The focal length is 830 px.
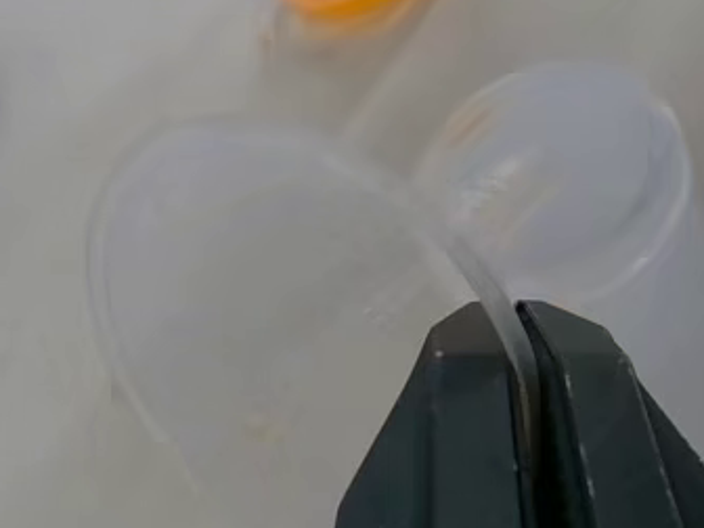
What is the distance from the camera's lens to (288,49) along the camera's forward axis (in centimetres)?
44.8

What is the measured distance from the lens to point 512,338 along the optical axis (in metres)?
0.082

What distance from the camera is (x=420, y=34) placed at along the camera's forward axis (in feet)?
1.291

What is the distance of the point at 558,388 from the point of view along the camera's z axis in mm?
71

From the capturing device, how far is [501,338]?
80 millimetres

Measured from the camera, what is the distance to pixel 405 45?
395 mm

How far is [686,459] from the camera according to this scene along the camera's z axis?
6.4cm
